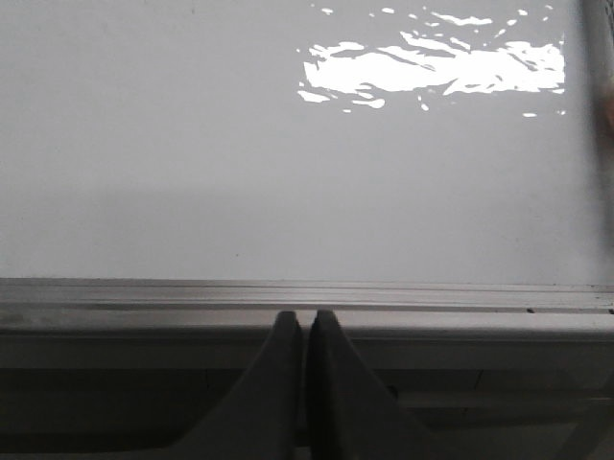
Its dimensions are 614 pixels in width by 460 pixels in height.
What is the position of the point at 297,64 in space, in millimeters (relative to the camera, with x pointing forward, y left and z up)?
(196, 4, 61)

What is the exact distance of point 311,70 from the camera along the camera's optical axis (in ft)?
0.644

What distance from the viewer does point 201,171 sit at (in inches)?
7.39

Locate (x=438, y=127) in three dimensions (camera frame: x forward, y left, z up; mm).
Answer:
(195, -54, 34)

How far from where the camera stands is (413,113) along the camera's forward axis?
0.195 meters

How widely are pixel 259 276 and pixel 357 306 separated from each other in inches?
1.54

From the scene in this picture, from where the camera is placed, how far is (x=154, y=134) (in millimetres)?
189

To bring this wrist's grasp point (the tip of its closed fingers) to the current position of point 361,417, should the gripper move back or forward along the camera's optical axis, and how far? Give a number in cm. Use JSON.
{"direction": "back", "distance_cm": 4.5}

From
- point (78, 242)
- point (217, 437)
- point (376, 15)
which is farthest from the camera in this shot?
point (376, 15)

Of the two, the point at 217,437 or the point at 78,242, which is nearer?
the point at 217,437

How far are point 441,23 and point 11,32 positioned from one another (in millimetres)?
177

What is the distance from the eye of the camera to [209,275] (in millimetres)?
181

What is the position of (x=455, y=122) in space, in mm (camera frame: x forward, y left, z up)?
(196, -61, 37)

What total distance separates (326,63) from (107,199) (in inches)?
4.06

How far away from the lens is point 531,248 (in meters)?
0.189

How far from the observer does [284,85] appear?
195 millimetres

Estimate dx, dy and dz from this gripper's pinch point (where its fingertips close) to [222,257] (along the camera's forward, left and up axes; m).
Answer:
(0.066, 0.033, 0.015)

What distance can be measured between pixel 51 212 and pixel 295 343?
0.131 metres

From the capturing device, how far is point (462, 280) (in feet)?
0.610

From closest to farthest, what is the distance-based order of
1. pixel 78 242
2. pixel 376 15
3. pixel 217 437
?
pixel 217 437 < pixel 78 242 < pixel 376 15

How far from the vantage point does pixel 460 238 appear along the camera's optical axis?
18.8cm

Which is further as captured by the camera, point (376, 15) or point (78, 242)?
point (376, 15)

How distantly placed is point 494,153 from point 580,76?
52mm

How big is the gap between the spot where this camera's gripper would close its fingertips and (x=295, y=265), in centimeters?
6.8

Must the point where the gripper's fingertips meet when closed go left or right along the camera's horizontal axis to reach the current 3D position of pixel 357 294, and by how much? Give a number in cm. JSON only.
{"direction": "right", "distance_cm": 2.0}

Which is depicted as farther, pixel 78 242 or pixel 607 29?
pixel 607 29
